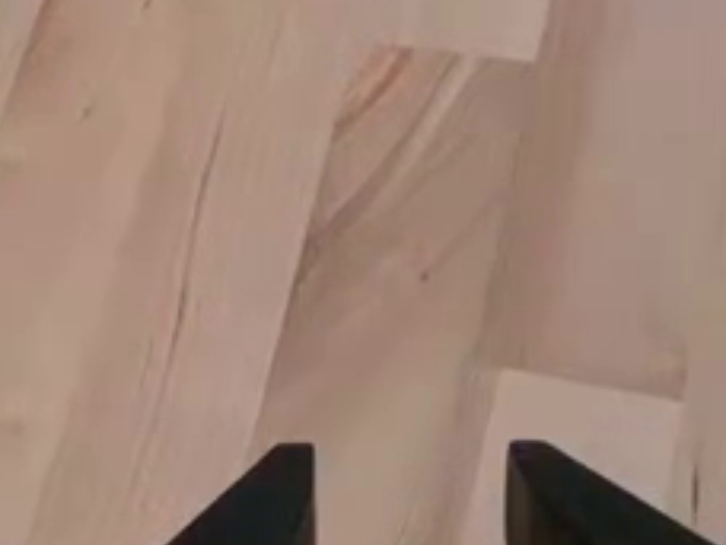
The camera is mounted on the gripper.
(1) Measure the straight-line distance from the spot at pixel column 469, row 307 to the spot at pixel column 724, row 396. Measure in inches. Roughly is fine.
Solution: 2
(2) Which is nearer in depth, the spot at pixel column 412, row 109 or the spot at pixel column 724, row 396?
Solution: spot at pixel column 724, row 396
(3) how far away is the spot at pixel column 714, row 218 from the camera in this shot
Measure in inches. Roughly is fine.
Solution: 10
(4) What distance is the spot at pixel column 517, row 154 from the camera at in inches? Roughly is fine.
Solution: 10
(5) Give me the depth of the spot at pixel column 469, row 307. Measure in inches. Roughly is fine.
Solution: 10
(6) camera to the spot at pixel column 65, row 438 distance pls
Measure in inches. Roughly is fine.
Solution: 10
